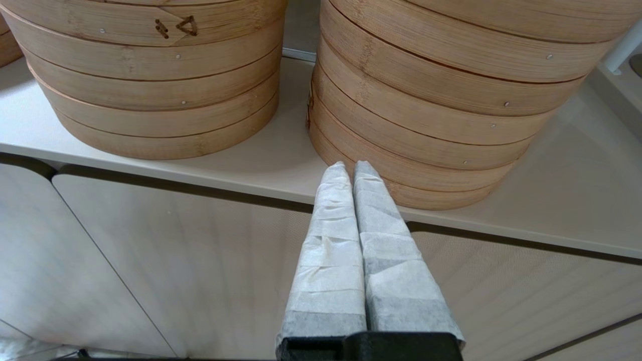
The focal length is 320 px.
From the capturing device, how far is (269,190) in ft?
1.24

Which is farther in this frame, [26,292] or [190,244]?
[26,292]

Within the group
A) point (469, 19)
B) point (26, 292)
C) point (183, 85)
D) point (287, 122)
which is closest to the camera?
point (469, 19)

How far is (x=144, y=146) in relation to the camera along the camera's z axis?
1.180 feet

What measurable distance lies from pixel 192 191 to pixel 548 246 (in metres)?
0.46

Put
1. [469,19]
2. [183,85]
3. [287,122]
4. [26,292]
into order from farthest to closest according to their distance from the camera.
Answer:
[26,292] > [287,122] > [183,85] > [469,19]

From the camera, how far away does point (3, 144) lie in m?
0.37

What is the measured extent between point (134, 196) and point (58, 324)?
27.23 inches

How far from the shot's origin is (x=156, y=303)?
674mm

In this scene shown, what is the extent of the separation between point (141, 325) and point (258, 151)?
0.66 metres

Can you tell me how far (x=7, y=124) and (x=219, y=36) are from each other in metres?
0.30

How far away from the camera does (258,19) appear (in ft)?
1.02

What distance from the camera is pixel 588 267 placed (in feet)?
1.42

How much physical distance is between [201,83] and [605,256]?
53.8 cm

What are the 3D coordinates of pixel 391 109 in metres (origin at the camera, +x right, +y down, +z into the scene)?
(0.061, -0.064, 0.286)

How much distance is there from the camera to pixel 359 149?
338mm

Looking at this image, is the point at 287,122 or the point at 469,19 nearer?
the point at 469,19

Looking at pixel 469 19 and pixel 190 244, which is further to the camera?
pixel 190 244

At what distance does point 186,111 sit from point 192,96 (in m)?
0.02

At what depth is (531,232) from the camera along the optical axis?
1.282 feet

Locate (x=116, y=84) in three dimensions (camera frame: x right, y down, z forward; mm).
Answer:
(-192, -90, 297)

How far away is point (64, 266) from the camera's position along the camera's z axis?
56.7cm

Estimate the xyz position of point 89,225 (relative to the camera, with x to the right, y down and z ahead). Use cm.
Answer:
(-33.8, 6.3, 46.2)
